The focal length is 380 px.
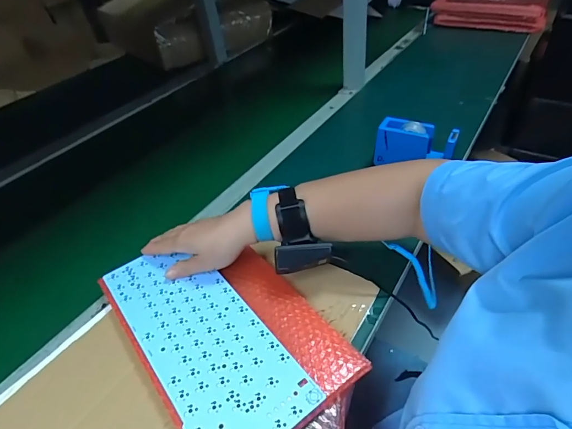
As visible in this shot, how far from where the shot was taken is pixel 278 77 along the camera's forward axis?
3.824ft

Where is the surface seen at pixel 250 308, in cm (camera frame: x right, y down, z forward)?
(-4.2, 11.2, 44.9)

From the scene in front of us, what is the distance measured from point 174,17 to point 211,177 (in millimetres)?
502

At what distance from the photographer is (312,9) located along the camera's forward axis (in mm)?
1276

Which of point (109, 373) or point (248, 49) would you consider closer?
point (109, 373)

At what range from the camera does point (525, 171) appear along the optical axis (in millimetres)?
329

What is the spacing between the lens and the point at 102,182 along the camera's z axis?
2.664 feet

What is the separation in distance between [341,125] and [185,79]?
20.55 inches

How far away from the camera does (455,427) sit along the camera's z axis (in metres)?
0.239

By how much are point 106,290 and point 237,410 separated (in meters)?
0.244

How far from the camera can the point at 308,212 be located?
455 mm

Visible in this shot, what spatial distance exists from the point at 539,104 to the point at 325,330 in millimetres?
1516

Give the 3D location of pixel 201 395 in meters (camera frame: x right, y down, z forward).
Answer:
(-0.083, 0.181, 0.374)

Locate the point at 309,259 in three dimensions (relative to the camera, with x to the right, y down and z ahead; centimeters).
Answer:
(2.9, 5.5, 45.3)

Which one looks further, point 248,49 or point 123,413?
point 248,49

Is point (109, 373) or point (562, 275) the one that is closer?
point (562, 275)

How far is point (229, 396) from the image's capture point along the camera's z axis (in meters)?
0.370

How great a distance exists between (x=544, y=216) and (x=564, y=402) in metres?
0.136

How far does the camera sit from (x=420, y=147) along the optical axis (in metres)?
0.637

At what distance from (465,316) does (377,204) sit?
0.566 ft

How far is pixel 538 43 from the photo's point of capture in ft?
5.899

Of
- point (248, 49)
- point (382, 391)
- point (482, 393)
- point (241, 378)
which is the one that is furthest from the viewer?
point (248, 49)

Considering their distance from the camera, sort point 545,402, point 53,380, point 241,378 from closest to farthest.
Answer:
point 545,402
point 241,378
point 53,380
